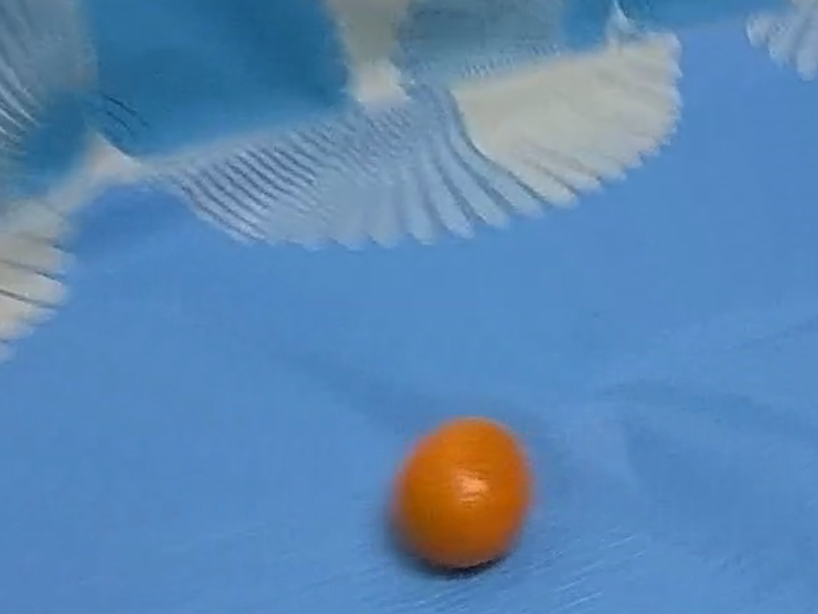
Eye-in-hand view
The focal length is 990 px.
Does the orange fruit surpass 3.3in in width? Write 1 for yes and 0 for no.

0

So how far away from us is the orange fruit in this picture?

9.7in

